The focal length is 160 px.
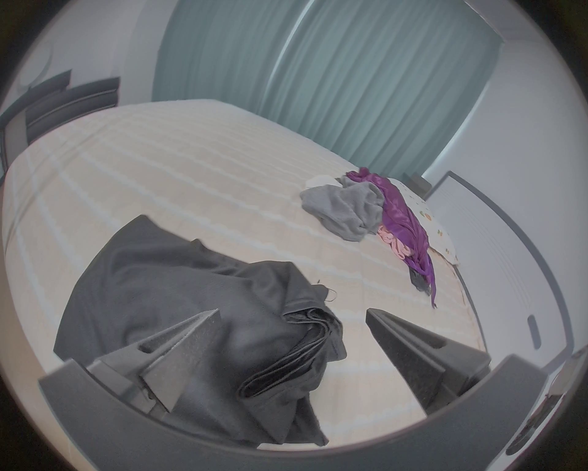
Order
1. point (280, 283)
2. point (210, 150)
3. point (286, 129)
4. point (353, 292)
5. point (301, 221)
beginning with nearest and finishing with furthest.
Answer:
point (280, 283) → point (353, 292) → point (301, 221) → point (210, 150) → point (286, 129)

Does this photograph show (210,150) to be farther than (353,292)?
Yes

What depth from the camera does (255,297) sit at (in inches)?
6.15

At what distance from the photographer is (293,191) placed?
15.58 inches

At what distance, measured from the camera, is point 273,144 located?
2.004 feet

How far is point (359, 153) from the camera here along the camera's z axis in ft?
4.353

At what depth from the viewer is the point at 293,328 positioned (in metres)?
0.157

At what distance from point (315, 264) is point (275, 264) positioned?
0.093 m

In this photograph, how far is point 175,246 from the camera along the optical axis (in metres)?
0.154

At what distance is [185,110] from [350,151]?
4.338 ft

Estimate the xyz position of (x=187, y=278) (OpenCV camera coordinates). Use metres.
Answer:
(-0.103, 0.042, 0.134)

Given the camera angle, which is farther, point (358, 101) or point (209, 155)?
point (358, 101)

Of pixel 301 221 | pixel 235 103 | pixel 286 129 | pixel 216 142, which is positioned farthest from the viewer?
pixel 235 103

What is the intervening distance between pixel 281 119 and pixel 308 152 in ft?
2.765

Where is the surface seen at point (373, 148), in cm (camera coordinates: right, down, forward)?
(73.2, -79.7, 126.6)

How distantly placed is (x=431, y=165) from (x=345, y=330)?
1.804m

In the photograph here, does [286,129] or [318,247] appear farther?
[286,129]

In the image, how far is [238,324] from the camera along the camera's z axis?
12.6cm

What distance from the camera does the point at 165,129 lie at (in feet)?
1.178

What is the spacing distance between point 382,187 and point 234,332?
449mm

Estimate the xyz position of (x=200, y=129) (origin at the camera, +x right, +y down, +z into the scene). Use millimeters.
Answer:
(-325, -370, 443)

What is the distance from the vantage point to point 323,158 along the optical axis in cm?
79.3

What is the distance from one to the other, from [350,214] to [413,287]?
0.279m
